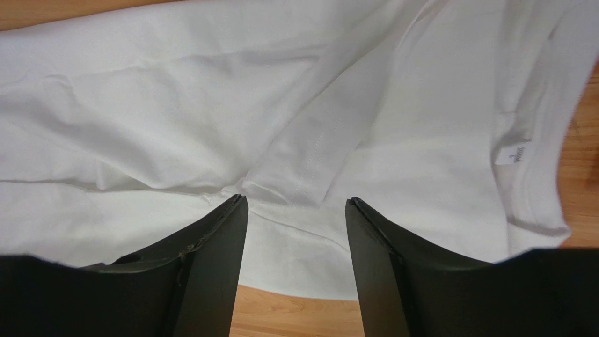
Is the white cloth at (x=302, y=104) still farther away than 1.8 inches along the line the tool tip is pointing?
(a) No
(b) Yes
b
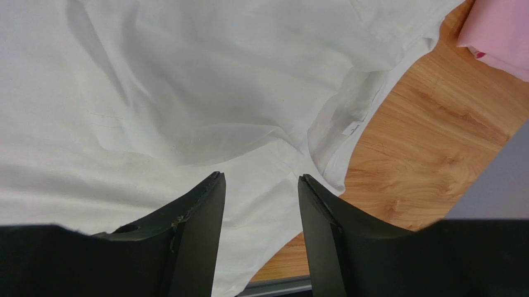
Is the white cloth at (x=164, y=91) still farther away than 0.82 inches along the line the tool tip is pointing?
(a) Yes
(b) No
a
